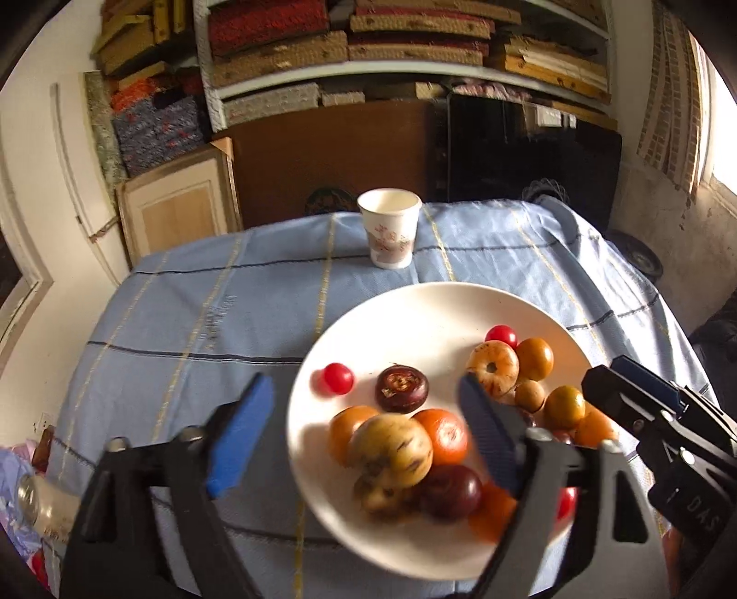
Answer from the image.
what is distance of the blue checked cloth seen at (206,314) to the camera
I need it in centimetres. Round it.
I'd estimate 32 cm.
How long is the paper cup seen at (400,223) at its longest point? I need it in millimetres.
Estimated 103 mm.
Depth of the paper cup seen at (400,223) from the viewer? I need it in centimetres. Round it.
31 cm or so.
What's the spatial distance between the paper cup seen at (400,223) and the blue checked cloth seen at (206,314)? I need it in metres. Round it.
It's about 0.26 m.
